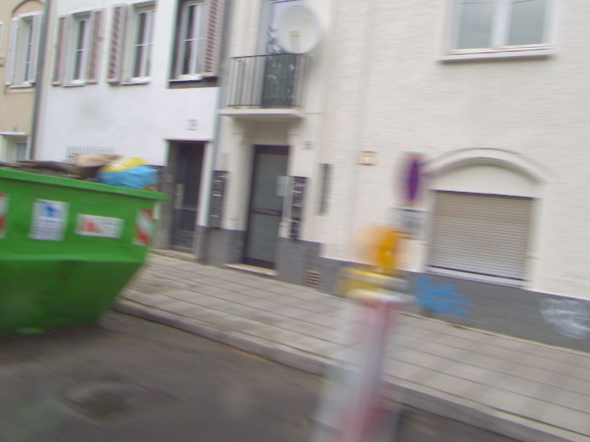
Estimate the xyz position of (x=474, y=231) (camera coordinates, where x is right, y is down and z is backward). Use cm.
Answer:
(251, 14, -732)

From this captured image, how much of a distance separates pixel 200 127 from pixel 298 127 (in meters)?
2.35

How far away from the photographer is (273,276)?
9.23 meters

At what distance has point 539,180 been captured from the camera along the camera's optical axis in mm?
6818

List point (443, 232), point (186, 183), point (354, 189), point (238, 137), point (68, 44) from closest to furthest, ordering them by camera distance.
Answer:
point (443, 232) < point (354, 189) < point (238, 137) < point (186, 183) < point (68, 44)

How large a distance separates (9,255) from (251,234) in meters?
5.78

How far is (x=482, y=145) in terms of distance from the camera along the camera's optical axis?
7158 mm

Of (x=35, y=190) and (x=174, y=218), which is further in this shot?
(x=174, y=218)

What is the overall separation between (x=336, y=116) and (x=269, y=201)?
216cm

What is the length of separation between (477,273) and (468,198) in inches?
40.1

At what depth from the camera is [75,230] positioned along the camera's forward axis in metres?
5.08

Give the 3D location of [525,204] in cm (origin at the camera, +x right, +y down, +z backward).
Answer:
(307, -21, -692)

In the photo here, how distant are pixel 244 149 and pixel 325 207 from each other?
6.65 ft

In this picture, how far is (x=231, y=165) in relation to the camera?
10105mm

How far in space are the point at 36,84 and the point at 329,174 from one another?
357 inches

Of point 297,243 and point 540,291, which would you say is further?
point 297,243

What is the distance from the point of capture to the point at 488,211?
23.7 ft

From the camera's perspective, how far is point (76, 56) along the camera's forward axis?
1365 centimetres

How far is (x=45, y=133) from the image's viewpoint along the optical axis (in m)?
14.0

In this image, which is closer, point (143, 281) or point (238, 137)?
point (143, 281)

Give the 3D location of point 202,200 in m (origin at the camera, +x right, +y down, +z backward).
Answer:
(-1.72, -0.38, -10.44)

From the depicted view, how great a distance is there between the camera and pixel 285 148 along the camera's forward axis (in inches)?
384

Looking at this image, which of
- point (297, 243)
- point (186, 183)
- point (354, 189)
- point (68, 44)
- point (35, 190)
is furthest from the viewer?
point (68, 44)
